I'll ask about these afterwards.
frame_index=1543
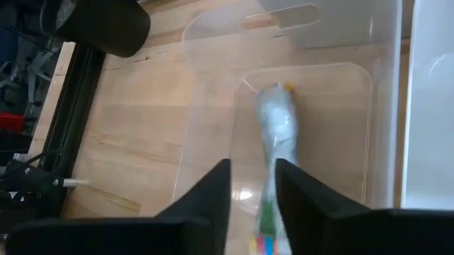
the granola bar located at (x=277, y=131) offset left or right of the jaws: Right by 1 in.
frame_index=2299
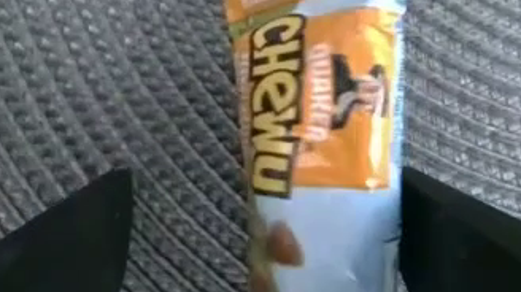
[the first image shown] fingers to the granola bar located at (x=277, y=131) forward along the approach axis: 3 in.
